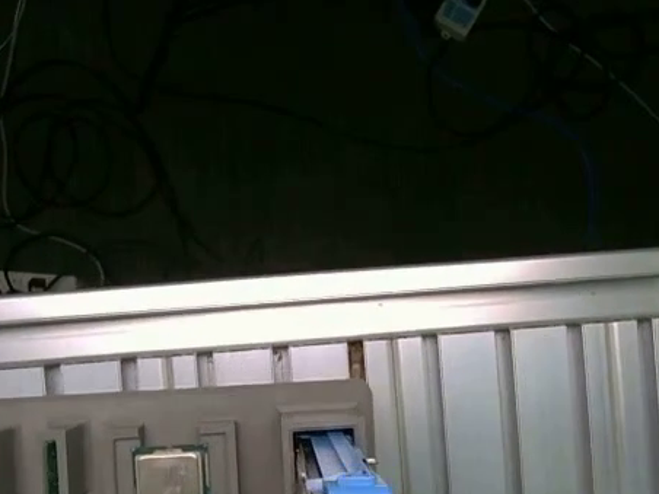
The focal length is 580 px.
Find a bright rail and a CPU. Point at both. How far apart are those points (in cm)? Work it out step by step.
Bright rail: at (322, 306), depth ≈ 30.7 cm
CPU: at (168, 484), depth ≈ 28.0 cm
Offset in the image plane ≈ 11.6 cm
Depth offset = 30.7 - 28.0 = 2.7 cm
Straight-line distance = sqrt(offset in the image plane^2 + depth offset^2) = sqrt(11.6^2 + 2.7^2) = 11.9 cm
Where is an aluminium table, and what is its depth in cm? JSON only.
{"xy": [586, 456], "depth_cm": 31.2}
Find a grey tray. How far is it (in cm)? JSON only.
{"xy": [236, 414], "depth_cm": 29.3}
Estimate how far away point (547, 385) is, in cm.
31.1
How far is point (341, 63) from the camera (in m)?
1.147
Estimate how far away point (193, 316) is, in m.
0.303
